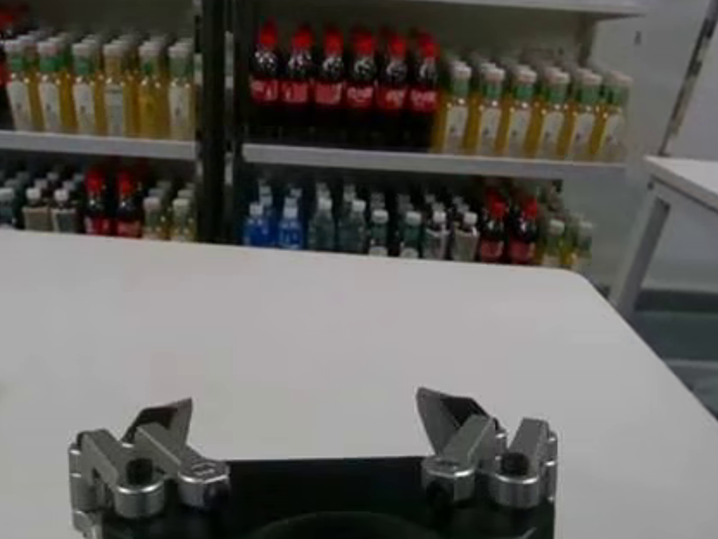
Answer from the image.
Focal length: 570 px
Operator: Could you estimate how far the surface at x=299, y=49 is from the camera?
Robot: Relative to the camera, the surface at x=299, y=49 sits at a depth of 49.1 inches.
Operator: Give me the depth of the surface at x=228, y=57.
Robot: The distance from the camera to the surface at x=228, y=57 is 45.0 inches.
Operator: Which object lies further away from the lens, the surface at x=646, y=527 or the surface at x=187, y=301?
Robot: Given the surface at x=646, y=527 and the surface at x=187, y=301, the farther one from the lens is the surface at x=187, y=301.
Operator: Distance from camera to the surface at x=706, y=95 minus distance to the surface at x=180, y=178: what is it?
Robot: Seen from the camera, the surface at x=706, y=95 lies further off than the surface at x=180, y=178 by about 17.9 inches.
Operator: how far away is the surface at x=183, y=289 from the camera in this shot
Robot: The z-distance from the camera to the surface at x=183, y=289 is 21.0 inches.
